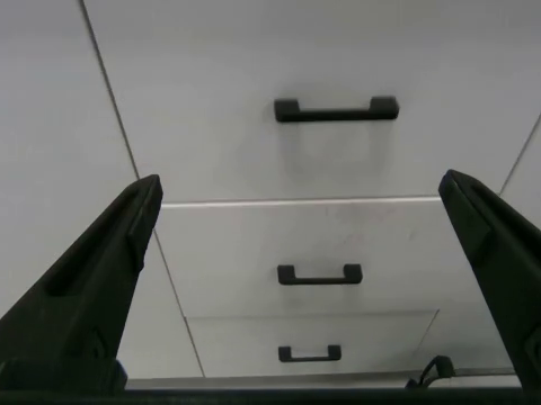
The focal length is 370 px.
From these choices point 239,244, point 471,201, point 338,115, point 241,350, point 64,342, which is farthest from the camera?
point 241,350

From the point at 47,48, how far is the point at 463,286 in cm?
52.0

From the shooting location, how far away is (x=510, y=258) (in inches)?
3.62

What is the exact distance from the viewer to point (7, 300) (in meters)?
0.49

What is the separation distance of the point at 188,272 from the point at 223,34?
28.7cm

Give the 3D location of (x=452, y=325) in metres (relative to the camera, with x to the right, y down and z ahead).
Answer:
(0.276, 0.188, 0.548)

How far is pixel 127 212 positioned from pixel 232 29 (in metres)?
0.20

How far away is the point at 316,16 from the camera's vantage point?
0.26 metres

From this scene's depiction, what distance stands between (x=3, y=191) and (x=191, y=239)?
0.19 m

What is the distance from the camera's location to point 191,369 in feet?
2.08

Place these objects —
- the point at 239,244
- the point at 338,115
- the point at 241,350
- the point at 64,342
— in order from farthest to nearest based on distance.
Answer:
the point at 241,350 > the point at 239,244 > the point at 338,115 > the point at 64,342

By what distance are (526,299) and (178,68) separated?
27.1 cm

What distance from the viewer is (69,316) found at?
7.5 centimetres

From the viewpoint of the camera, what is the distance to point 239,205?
14.99 inches

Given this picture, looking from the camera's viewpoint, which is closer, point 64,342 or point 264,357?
point 64,342

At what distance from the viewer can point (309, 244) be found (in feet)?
1.38

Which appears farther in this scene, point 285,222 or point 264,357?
point 264,357

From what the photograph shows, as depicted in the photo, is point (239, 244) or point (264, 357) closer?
point (239, 244)

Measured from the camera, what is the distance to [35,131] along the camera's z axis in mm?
322

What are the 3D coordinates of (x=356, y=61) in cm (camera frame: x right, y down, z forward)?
(6.6, -10.9, 28.3)

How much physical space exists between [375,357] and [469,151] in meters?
0.41

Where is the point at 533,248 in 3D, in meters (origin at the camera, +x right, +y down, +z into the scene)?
(0.066, 0.012, 0.091)

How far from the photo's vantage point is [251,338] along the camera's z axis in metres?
0.56
